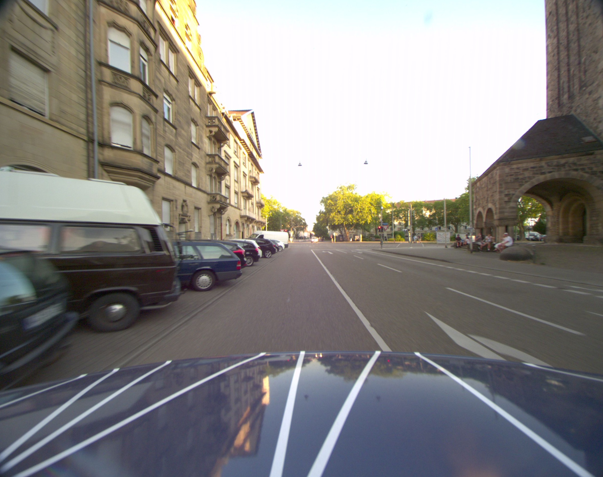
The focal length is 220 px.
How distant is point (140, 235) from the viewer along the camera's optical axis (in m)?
3.79

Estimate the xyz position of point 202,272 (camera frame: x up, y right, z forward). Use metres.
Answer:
(-0.97, -2.81, 6.34)

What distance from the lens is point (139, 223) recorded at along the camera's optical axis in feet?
12.6

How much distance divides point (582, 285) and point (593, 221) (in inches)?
567

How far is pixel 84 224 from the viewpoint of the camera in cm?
350

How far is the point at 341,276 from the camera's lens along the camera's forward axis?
930cm

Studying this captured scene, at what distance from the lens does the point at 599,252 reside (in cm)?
1256

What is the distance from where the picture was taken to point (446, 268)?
11.2m

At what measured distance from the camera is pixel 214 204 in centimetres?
2099

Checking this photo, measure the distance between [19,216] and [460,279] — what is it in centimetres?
1117

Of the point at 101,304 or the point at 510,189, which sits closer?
the point at 101,304

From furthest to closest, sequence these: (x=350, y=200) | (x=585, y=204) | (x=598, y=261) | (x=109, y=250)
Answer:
1. (x=350, y=200)
2. (x=585, y=204)
3. (x=598, y=261)
4. (x=109, y=250)

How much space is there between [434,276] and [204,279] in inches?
330

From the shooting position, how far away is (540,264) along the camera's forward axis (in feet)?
34.5

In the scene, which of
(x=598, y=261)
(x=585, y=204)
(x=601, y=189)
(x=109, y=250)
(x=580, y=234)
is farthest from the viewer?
(x=580, y=234)

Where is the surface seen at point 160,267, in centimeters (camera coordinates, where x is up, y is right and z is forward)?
(-50, -242, 383)

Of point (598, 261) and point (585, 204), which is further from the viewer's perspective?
point (585, 204)

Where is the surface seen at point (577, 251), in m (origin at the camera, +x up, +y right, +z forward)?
(-0.77, 16.74, 13.42)

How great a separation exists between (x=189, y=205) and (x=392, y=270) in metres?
15.5

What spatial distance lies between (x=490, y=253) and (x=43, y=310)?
70.2 ft

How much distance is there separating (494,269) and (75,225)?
1438 centimetres

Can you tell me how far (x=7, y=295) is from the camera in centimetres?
199

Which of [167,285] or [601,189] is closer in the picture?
[167,285]
